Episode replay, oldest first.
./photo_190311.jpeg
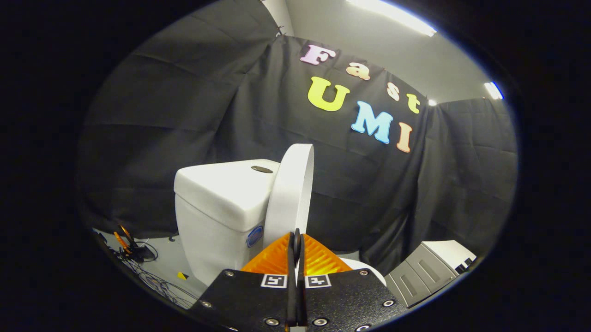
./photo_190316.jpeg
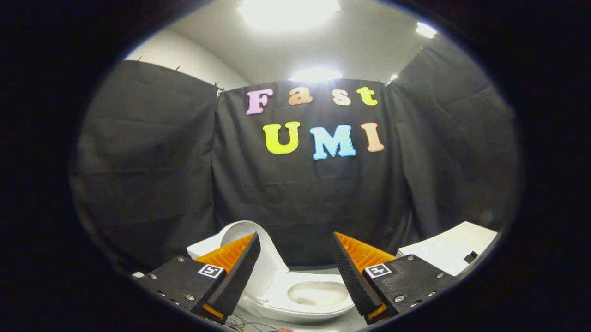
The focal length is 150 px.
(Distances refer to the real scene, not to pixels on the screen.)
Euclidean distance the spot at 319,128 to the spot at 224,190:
95.6 cm
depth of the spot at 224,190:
107.3 cm
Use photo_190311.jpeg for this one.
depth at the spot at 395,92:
105.5 cm
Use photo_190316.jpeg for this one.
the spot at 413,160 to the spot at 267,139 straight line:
118.4 cm
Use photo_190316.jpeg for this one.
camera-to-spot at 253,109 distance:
130.5 cm
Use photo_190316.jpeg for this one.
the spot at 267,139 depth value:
122.1 cm
